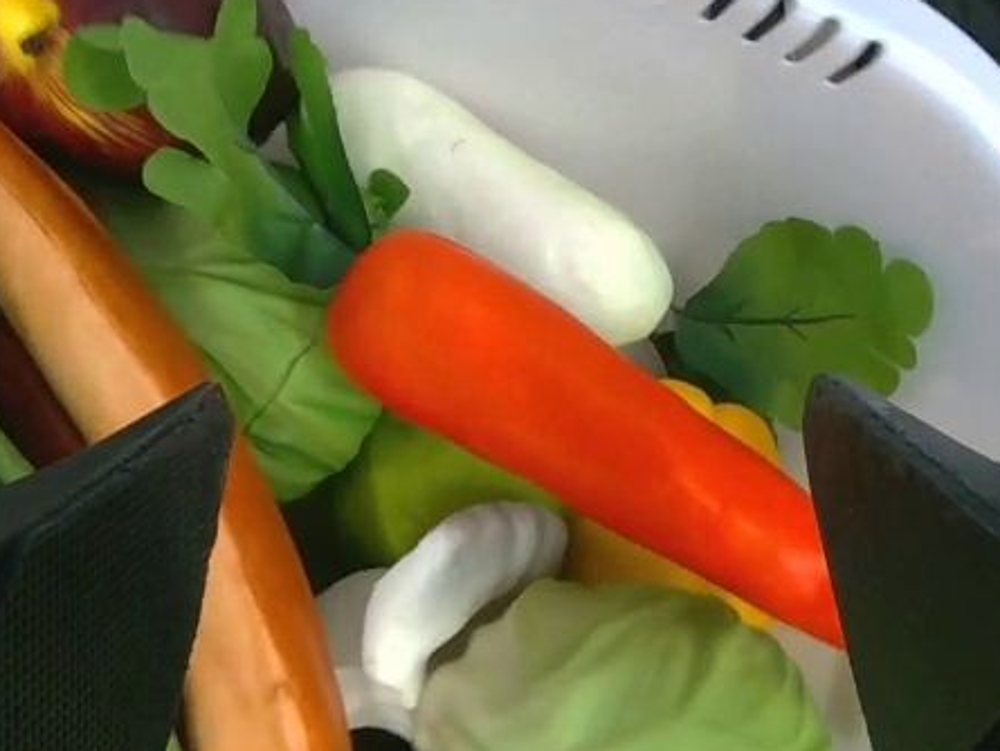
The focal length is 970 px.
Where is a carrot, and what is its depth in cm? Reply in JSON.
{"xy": [470, 354], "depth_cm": 22.1}
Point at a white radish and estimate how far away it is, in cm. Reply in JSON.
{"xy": [491, 196], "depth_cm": 29.4}
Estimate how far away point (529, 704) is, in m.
0.206
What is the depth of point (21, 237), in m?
0.208
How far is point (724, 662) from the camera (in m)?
0.214
